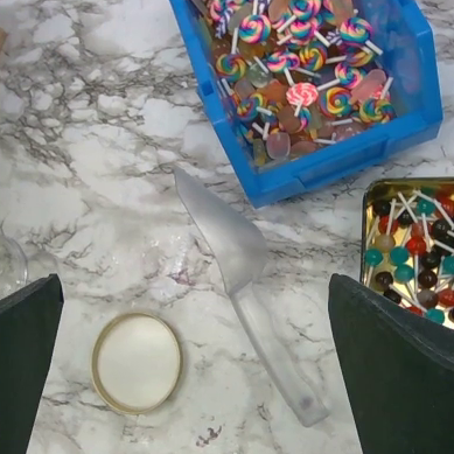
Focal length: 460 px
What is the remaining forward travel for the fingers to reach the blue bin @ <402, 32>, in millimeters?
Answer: roughly 217 mm
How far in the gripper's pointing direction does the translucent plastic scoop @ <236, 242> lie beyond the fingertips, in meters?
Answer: roughly 0.136 m
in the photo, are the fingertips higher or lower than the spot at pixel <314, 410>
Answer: higher
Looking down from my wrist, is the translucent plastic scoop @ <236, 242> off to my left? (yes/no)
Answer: no
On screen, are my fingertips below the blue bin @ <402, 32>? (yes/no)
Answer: yes
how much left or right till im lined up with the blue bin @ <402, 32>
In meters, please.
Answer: right 0.136 m
